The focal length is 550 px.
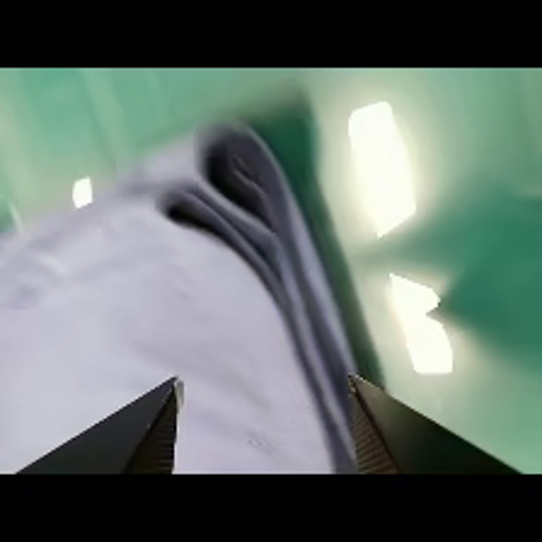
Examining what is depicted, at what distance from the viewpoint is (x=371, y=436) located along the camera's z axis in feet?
0.479

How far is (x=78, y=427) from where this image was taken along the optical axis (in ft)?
1.221

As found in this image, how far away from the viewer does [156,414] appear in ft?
0.463

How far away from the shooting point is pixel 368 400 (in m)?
0.147

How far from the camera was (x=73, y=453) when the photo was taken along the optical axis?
0.117 m

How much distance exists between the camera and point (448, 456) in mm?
111

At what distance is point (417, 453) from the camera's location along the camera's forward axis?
114 mm
